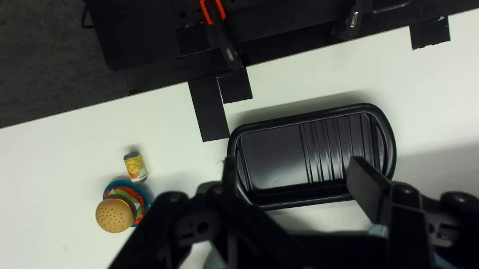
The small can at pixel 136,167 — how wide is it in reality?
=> Somewhere near 31 mm.
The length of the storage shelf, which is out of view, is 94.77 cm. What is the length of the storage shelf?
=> The storage shelf is 94.77 cm long.
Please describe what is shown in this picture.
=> A dark robotic gripper is seen above a white surface that holds a black ribbed tray, a small yellow can-like object, and a toy burger bun on some colourful round pieces.
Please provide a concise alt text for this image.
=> Overhead view of a white table with a black tray and small toy-like food items near a robotic gripper.
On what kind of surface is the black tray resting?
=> The black tray is resting on a white tabletop.
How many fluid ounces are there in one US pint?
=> 16 fluid ounces
